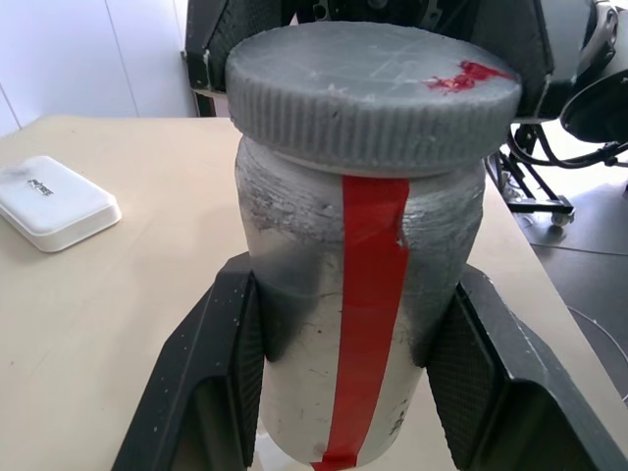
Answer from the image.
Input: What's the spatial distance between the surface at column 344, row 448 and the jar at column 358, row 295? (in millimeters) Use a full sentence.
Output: The 3D distance between the surface at column 344, row 448 and the jar at column 358, row 295 comes to 51 mm.
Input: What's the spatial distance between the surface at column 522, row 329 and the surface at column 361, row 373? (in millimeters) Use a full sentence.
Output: The 3D distance between the surface at column 522, row 329 and the surface at column 361, row 373 comes to 30 mm.
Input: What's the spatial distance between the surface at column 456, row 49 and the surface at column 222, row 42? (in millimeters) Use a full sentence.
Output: The 3D distance between the surface at column 456, row 49 and the surface at column 222, row 42 comes to 40 mm.
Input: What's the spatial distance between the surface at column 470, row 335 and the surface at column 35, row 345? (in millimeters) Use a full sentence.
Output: The 3D distance between the surface at column 470, row 335 and the surface at column 35, row 345 comes to 319 mm.
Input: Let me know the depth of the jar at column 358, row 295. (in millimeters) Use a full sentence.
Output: Along the camera's viewing axis, the jar at column 358, row 295 is 63 mm out.
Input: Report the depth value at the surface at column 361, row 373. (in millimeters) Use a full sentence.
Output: Relative to the camera, the surface at column 361, row 373 sits at a depth of 75 mm.
